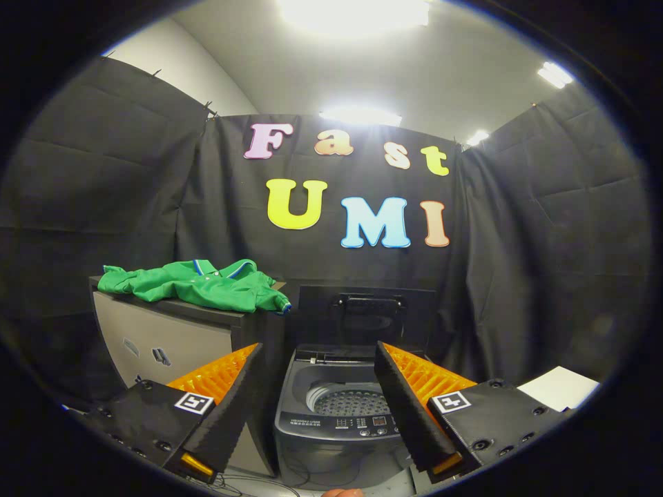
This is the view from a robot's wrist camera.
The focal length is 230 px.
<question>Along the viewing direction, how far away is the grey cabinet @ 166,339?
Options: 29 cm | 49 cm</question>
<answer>29 cm</answer>
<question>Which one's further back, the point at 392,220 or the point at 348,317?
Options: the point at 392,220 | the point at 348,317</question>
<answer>the point at 392,220</answer>
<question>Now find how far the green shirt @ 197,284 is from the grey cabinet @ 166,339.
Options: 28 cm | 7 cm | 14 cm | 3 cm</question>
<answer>14 cm</answer>
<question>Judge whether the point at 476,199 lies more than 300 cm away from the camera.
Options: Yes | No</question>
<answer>No</answer>
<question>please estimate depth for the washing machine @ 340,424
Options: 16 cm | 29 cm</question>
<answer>29 cm</answer>
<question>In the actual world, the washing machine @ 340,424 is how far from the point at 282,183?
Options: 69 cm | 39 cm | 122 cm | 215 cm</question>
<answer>122 cm</answer>
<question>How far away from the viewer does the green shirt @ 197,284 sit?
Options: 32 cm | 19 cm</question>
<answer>32 cm</answer>
